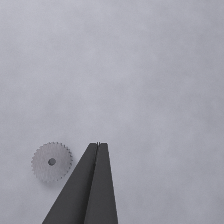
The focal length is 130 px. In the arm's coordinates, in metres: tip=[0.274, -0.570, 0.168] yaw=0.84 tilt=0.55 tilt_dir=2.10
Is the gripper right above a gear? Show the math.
Gear: at (45, 164)
Where the gripper would land: (92, 140)
Offset right in the image ≈ -0.059 m
Offset up in the image ≈ -0.029 m
Image right, in the arm's axes = (cos(yaw), sin(yaw)) = (cos(0.84), sin(0.84)) = (0.667, 0.745)
Image up, in the arm's axes = (-sin(yaw), cos(yaw)) = (-0.745, 0.667)
Move = offset right × image right + offset up × image up = -0.059 × (0.667, 0.745) + (-0.029) × (-0.745, 0.667) = (-0.018, -0.063) m
Target = tip + move = (0.274, -0.570) + (-0.018, -0.063) = (0.256, -0.633) m
Length of the move = √((-0.018)² + (-0.063)²) = 0.066 m
Lined up (within 0.02 m)? 0.066 ≥ 0.02, so no
